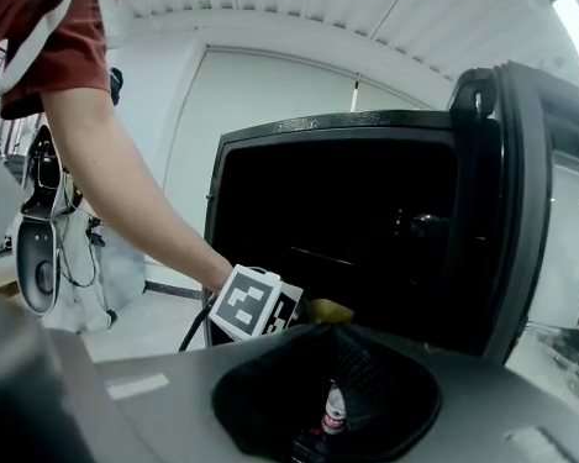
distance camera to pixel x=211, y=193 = 31 cm
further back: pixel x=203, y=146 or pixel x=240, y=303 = pixel x=203, y=146
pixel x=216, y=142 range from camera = 173 cm
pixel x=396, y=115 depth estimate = 13 cm
